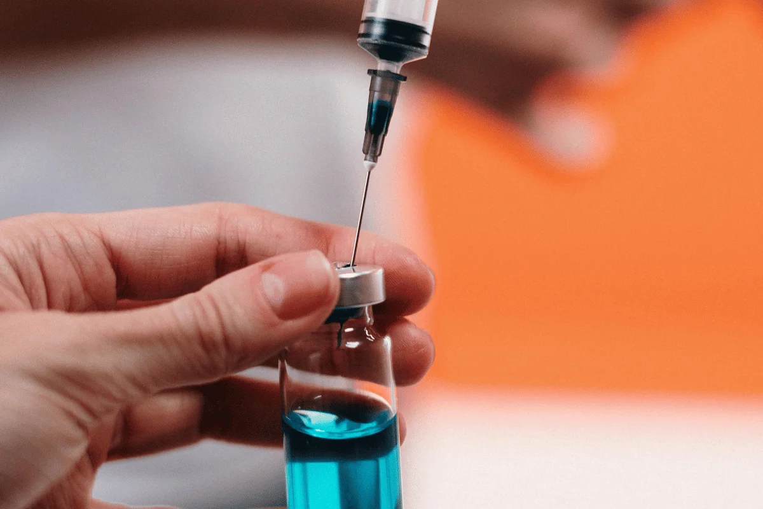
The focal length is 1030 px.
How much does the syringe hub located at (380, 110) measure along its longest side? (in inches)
~0.7 inches

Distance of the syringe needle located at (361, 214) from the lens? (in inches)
~8.5 inches

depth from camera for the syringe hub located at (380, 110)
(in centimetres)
~20.4 centimetres

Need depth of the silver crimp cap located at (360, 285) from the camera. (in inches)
~7.7 inches

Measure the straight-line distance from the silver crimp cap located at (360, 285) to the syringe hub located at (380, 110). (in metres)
~0.036 metres

